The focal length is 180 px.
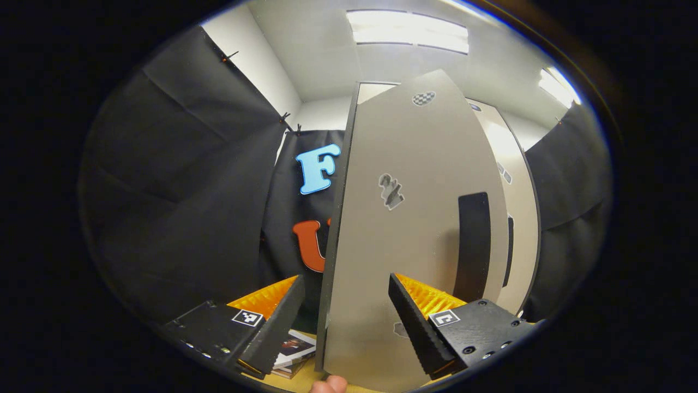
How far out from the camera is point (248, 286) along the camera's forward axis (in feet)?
2.04

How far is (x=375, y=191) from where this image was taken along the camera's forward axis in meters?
0.28

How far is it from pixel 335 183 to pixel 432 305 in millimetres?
830

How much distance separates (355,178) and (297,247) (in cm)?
63.7

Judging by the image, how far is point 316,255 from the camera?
2.537 ft

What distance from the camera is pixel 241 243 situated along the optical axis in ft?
2.12

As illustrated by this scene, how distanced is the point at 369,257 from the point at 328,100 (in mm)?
2132

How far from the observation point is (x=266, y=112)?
781 mm

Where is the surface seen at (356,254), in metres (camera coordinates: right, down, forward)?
(0.014, 0.098, 0.258)

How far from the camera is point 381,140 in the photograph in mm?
304

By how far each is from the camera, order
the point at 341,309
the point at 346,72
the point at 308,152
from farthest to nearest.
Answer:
the point at 346,72, the point at 308,152, the point at 341,309

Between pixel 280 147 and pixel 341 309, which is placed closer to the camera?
pixel 341 309

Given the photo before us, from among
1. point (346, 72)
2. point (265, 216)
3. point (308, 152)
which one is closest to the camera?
point (265, 216)

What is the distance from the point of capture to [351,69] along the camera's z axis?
1352 millimetres

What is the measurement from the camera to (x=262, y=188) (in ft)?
2.69

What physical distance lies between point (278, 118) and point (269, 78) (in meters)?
0.83

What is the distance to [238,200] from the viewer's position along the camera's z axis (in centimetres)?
65.8

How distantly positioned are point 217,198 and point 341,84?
184.9cm

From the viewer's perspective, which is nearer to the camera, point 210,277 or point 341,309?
point 341,309

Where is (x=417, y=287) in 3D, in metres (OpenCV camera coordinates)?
(0.053, 0.077, 0.110)

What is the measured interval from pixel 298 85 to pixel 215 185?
1780 mm

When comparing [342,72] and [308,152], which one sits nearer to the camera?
[308,152]

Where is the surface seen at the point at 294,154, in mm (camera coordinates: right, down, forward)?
(-328, -316, 1011)
